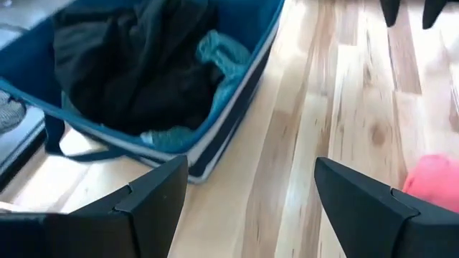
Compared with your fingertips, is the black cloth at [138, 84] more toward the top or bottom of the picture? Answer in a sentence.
The black cloth at [138, 84] is nearer the top of the picture than the fingertips.

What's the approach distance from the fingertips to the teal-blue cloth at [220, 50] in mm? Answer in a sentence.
The teal-blue cloth at [220, 50] lies ahead of the gripper tips, along the gripper axis, by 270 mm.

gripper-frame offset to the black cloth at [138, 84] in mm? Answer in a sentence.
My fingers reach the black cloth at [138, 84] once I move 125 mm to the left, 12 mm up and 189 mm forward.

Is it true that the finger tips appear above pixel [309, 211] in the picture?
Yes.

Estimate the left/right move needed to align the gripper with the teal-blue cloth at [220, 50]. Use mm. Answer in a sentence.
I need to move sideways to line up with the teal-blue cloth at [220, 50], and the move is 27 mm to the left.

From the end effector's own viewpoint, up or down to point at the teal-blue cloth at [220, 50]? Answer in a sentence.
To be aimed dead at the teal-blue cloth at [220, 50], I should move in my camera view up.

